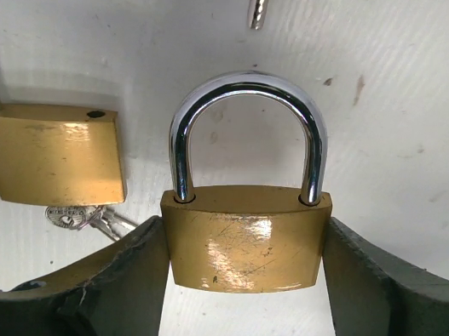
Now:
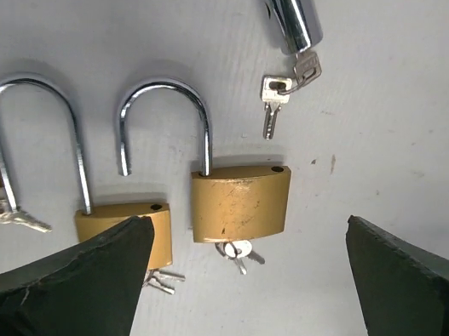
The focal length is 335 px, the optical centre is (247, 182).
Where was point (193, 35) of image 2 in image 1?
out of view
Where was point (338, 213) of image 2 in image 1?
[355, 171]
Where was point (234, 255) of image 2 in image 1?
hidden
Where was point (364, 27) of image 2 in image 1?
out of view
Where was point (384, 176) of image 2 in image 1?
[437, 125]
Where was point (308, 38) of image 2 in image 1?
out of view
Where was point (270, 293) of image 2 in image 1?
hidden
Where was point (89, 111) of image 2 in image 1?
out of view
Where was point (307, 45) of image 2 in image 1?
out of view
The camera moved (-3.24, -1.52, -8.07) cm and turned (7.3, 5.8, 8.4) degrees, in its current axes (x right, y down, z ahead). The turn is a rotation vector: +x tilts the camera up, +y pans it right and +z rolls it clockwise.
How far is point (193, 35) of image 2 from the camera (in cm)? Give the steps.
In image 1: out of view, so can't triangulate
Estimated depth ≈ 18.2 cm
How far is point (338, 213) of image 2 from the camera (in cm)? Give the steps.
In image 1: (355, 171)
Lens distortion: small
With the camera's turn undone = (355, 171) rotated by (-7.3, -5.8, -8.4) degrees = (319, 201)
Parallax in x = 319 − 338 = -19 px
Pixels from centre = 319 − 247 = 72 px
Depth = (focal length × move right − pixels from centre × move ahead) / parallax = (335 × (-3.24) − 72 × (-8.07)) / (-19) = (-1085.4 − (-581.04)) / (-19) = -504.36 / (-19) = 26.5 cm
